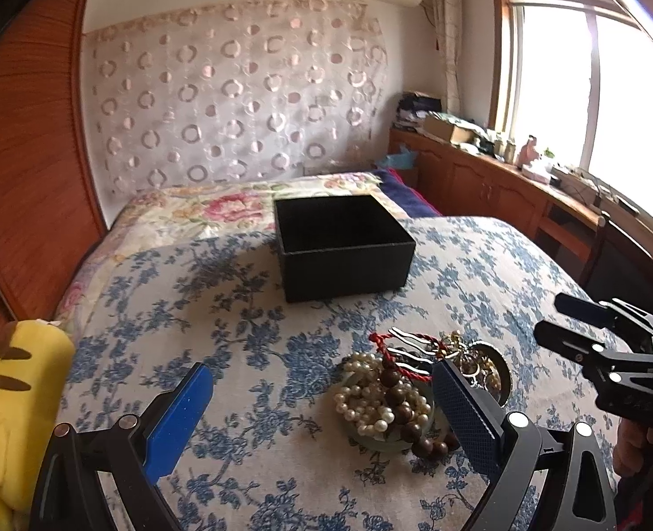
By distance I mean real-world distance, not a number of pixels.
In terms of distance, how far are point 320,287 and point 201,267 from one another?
0.504ft

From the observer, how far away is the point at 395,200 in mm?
1262

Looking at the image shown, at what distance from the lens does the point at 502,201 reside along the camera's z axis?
1.246 m

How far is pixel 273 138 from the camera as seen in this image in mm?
1903

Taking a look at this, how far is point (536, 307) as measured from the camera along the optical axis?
0.868ft

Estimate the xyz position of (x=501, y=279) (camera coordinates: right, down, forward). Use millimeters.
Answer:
(231, 14, 307)

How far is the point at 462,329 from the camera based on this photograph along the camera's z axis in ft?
0.778

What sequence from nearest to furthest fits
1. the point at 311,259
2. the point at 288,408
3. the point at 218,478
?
the point at 218,478
the point at 288,408
the point at 311,259

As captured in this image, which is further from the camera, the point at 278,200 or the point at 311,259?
the point at 278,200

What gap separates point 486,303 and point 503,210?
1315 mm

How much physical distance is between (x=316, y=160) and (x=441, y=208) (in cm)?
104.0

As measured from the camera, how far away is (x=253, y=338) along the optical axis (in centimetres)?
22.3

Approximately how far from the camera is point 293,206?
330 millimetres

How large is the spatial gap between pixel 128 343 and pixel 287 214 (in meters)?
0.233

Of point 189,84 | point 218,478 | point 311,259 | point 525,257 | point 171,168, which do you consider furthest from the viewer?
point 171,168

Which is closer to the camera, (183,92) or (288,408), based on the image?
(288,408)

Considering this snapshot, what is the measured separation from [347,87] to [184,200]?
1492 mm

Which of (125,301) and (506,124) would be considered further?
(506,124)

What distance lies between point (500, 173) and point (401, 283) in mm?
1392

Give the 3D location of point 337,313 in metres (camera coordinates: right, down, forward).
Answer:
(0.010, 0.044, 0.253)

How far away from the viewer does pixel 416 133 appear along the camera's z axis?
1863mm

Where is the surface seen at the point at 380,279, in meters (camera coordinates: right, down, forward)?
(0.053, 0.014, 0.266)

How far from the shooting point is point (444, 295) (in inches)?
10.96
